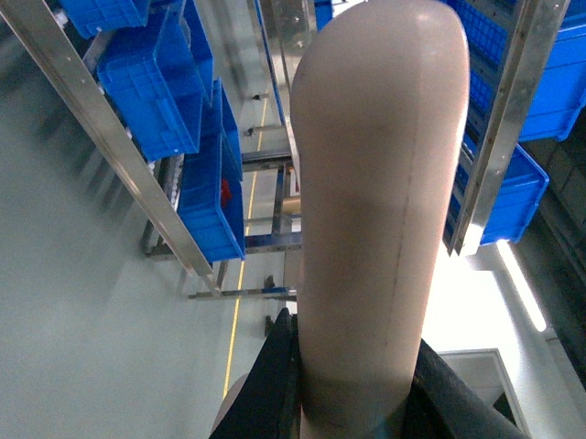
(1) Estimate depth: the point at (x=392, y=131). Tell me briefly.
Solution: The camera is 5.7 cm from the point at (x=392, y=131).
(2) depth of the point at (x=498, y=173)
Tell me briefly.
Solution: The camera is 121.6 cm from the point at (x=498, y=173).
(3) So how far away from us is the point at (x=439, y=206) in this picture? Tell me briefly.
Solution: The depth is 6.4 cm.
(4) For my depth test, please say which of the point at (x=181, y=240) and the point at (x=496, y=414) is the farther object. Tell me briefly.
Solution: the point at (x=181, y=240)
